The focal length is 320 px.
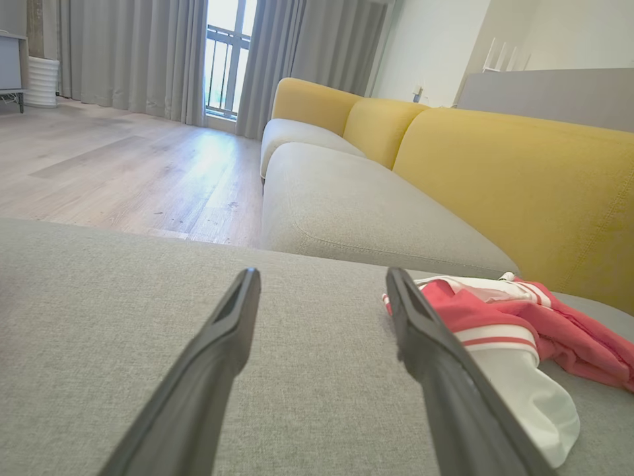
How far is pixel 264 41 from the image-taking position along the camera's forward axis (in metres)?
3.172

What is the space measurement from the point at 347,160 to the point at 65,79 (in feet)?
10.448

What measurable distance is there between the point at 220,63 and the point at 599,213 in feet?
11.679

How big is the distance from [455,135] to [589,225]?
0.641 meters

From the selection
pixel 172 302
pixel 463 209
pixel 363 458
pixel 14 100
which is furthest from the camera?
pixel 14 100

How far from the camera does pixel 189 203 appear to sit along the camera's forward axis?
1.451m

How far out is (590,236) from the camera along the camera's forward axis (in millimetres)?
649

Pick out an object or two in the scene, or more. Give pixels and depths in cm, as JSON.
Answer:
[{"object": "garment", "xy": [565, 338], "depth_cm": 27.5}, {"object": "yellow backrest", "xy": [546, 192], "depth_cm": 75.3}]

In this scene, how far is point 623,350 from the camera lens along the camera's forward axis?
27.6cm

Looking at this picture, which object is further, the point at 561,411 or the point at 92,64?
the point at 92,64

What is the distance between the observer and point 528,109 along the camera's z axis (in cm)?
127.7

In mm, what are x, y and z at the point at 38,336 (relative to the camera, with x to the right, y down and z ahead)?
(-186, 66, 208)

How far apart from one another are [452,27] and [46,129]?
253.4 cm

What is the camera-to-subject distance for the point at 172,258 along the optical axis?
339mm

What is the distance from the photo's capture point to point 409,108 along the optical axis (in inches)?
65.07

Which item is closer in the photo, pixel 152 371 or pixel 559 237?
pixel 152 371

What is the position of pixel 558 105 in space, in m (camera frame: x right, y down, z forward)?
(0.868, -0.478, 1.140)

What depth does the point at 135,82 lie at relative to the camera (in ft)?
10.290
